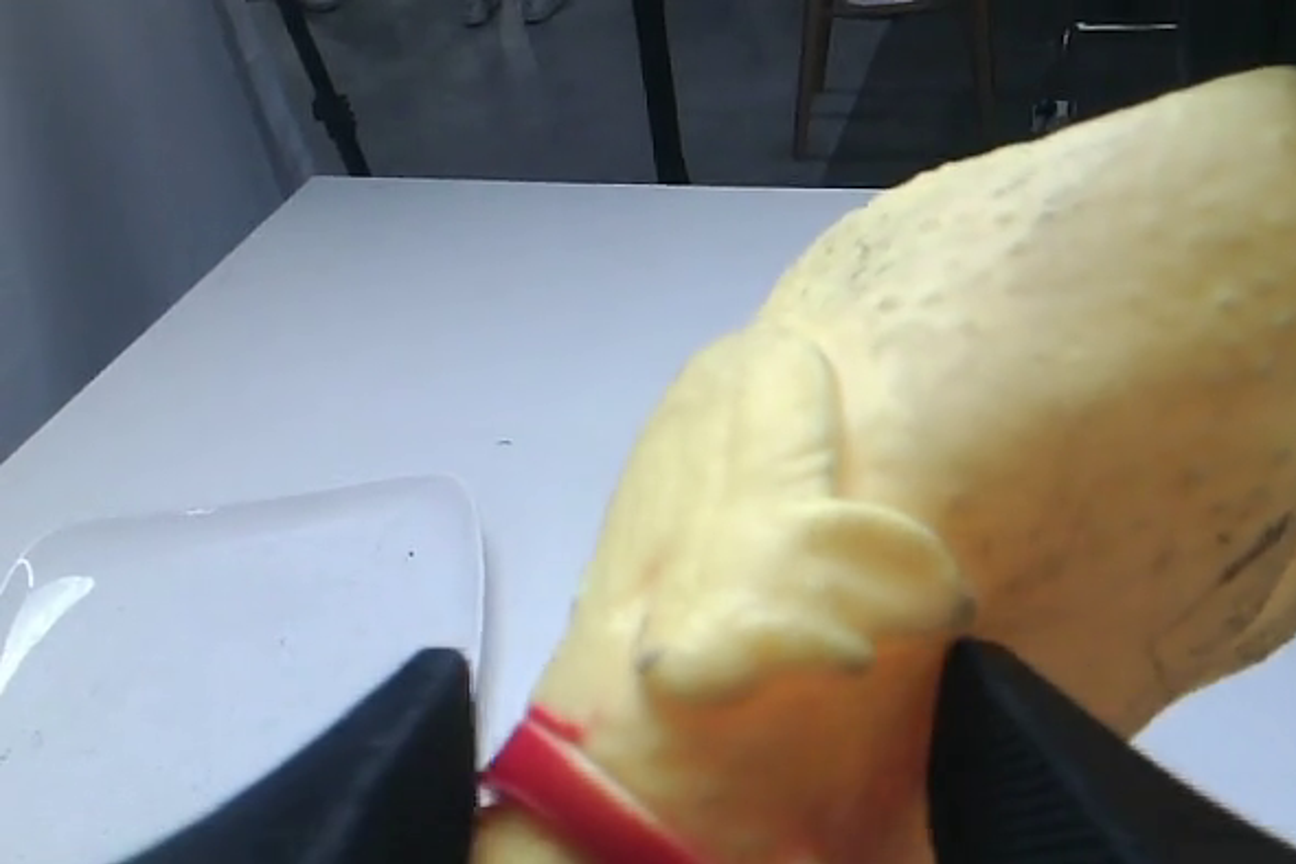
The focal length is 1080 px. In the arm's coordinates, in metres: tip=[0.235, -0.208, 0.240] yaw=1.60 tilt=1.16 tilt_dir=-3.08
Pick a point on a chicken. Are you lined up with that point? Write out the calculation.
Chicken: pixel (1055, 437)
Where the gripper would land, going straight down: (712, 766)
Gap right in the picture ≈ 0.040 m
Gap up in the picture ≈ 0.023 m
Picture right, in the arm's axes = (cos(yaw), sin(yaw)) = (cos(1.60), sin(1.60)) = (-0.029, 1.000)
Picture up, in the arm's axes = (-sin(yaw), cos(yaw)) = (-1.000, -0.029)
Move = gap right · picture right + gap up · picture up = 0.040 · (-0.029, 1.000) + 0.023 · (-1.000, -0.029) = (-0.024, 0.039) m
New position = tip + move = (0.235, -0.208) + (-0.024, 0.039) = (0.211, -0.169) m
Distance to move = √((-0.024)² + 0.039²) = 0.046 m
Lined up (within 0.02 m)? 0.046 ≥ 0.02, so no
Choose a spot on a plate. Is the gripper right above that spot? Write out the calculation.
Plate: pixel (220, 658)
Where the gripper would land, going straight down: (712, 766)
Gap right in the picture ≈ -0.233 m
Gap up in the picture ≈ 0.225 m
Picture right, in the arm's axes = (cos(yaw), sin(yaw)) = (cos(1.60), sin(1.60)) = (-0.029, 1.000)
Picture up, in the arm's axes = (-sin(yaw), cos(yaw)) = (-1.000, -0.029)
Move = gap right · picture right + gap up · picture up = -0.233 · (-0.029, 1.000) + 0.225 · (-1.000, -0.029) = (-0.218, -0.240) m
New position = tip + move = (0.235, -0.208) + (-0.218, -0.240) = (0.017, -0.448) m
Distance to move = √((-0.218)² + (-0.240)²) = 0.324 m
Lined up (within 0.02 m)? 0.324 ≥ 0.02, so no
